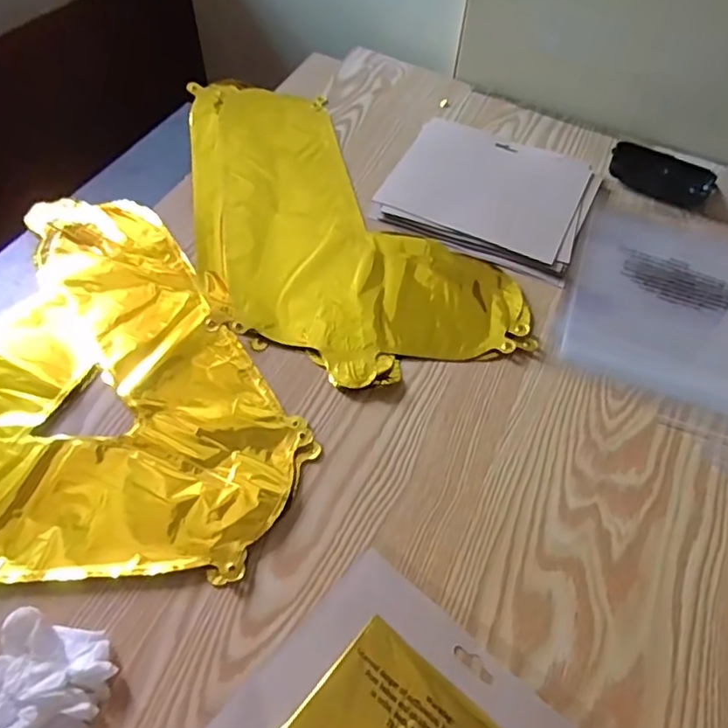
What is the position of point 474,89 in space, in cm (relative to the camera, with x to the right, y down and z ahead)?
(14.6, -36.5, 77.3)

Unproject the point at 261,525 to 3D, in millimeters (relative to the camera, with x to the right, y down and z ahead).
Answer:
(-71, 113, 410)

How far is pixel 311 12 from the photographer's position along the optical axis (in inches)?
42.05

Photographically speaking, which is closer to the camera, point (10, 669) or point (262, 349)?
point (10, 669)

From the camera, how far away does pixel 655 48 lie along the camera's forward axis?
2.208ft

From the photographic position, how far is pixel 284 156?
25.90 inches

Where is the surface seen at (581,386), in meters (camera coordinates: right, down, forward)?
(0.186, 0.019, 0.501)

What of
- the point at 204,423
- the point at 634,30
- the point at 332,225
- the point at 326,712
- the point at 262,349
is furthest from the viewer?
the point at 634,30

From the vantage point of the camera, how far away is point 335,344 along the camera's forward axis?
0.51 m

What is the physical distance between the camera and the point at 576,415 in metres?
0.48

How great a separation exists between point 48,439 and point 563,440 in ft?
1.31

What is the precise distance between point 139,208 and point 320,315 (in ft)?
0.76

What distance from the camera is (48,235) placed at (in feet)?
1.93

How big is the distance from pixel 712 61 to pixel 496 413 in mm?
502

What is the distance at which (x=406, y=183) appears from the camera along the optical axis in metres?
0.63

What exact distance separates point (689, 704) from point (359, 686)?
20.7 centimetres

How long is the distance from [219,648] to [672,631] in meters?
0.30

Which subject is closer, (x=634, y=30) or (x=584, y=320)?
(x=584, y=320)

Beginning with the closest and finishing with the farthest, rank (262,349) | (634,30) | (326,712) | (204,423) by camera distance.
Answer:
(326,712)
(204,423)
(262,349)
(634,30)

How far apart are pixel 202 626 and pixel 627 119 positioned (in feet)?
2.39

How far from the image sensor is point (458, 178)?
64.2 cm

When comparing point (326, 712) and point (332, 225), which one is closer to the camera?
point (326, 712)

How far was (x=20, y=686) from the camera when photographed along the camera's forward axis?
0.34m
